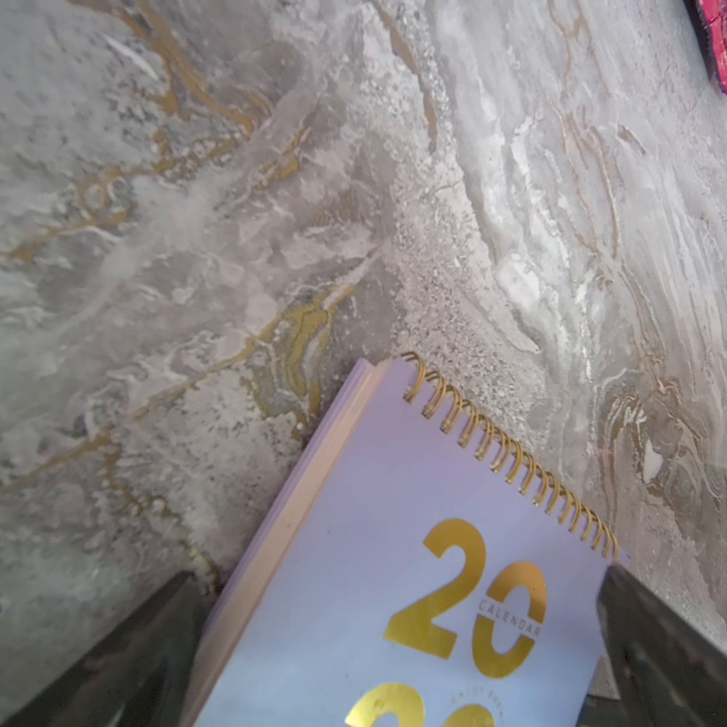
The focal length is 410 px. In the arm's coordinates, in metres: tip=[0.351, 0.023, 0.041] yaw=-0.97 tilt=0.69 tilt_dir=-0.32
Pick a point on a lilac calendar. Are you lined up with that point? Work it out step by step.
Lilac calendar: pixel (360, 628)
Where the gripper would land, going straight down: (374, 559)
Error right in the picture ≈ -0.004 m
Error up in the picture ≈ -0.017 m
Picture right, in the arm's axes = (cos(yaw), sin(yaw)) = (cos(-0.97), sin(-0.97)) = (0.565, -0.825)
Picture up, in the arm's axes = (-sin(yaw), cos(yaw)) = (0.825, 0.565)
Move = error right × picture right + error up × picture up = -0.004 × (0.565, -0.825) + (-0.017) × (0.825, 0.565) = (-0.016, -0.006) m
Target = tip + move = (0.351, 0.023) + (-0.016, -0.006) = (0.335, 0.017) m
Distance to move = √((-0.016)² + (-0.006)²) = 0.017 m
Lined up (within 0.02 m)? 0.017 < 0.02, so yes
